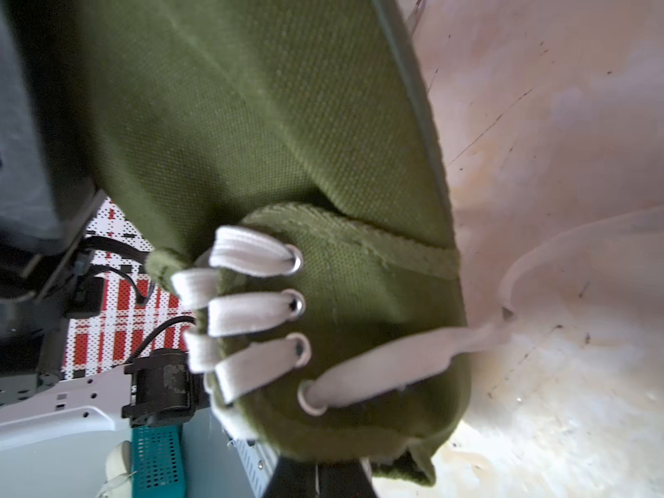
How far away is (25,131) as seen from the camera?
5.9cm

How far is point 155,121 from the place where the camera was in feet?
0.20

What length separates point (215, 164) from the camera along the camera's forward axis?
0.230 ft

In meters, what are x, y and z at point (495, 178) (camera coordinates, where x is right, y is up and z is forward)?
(0.095, 0.038, 0.170)

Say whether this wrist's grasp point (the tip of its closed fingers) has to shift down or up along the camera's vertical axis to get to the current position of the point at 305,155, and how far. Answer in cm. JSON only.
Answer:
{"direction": "up", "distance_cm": 6.7}

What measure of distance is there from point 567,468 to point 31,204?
229 millimetres

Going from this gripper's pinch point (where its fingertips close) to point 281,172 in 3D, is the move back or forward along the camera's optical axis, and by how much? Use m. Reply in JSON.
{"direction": "back", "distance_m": 0.030}

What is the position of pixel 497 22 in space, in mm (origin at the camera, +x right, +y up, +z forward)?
(100, 128, 175)

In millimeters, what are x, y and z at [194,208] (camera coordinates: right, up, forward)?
(-39, 11, 76)

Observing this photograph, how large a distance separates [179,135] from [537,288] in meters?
0.17

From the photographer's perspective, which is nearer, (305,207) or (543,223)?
(305,207)

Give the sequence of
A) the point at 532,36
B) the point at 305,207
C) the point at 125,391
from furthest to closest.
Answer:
the point at 125,391
the point at 532,36
the point at 305,207

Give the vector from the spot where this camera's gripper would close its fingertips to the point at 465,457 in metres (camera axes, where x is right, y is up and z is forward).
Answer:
(0.084, -0.066, 0.077)

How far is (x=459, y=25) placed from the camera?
194 millimetres

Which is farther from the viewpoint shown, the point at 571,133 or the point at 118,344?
the point at 118,344

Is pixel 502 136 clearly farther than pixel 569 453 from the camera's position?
Yes

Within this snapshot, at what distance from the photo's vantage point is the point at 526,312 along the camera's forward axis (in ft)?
0.51

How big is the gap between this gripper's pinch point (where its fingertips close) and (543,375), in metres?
0.12

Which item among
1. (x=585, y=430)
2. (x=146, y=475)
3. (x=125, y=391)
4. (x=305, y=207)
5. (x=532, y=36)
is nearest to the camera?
(x=305, y=207)

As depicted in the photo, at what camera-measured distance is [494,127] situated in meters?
0.17

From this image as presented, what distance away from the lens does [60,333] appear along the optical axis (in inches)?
7.38

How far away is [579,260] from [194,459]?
2.564 feet

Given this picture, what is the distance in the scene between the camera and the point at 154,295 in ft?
2.07

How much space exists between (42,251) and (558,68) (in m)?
0.24

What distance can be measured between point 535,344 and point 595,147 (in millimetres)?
92

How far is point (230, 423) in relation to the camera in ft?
0.22

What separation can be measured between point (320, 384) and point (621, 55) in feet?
0.60
